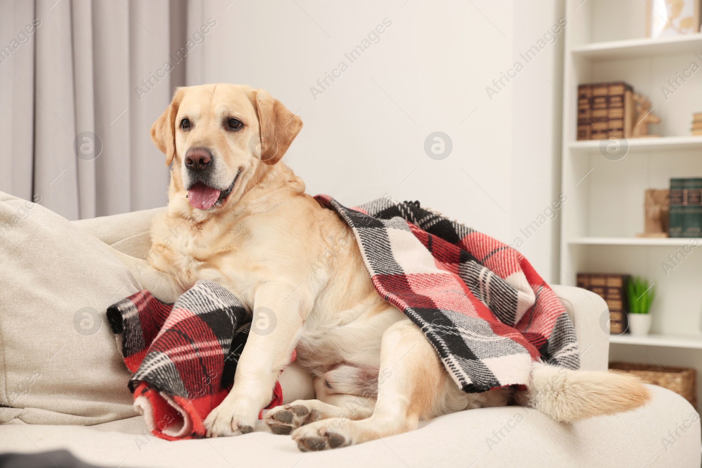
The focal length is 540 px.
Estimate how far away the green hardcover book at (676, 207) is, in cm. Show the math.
Opposite edges: (676, 178), (676, 237)
Physical size ≈ 30.3 cm
Size in the image = 237 - 178 = 59 px
Depth = focal length · physical size / size in the image = 540 · 30.3 / 59 = 277.3 cm
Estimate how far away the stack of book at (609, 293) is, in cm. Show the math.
Opposite edges: (612, 273), (612, 334)
Physical size ≈ 32.9 cm
Size in the image = 334 - 273 = 61 px
Depth = focal length · physical size / size in the image = 540 · 32.9 / 61 = 291.2 cm
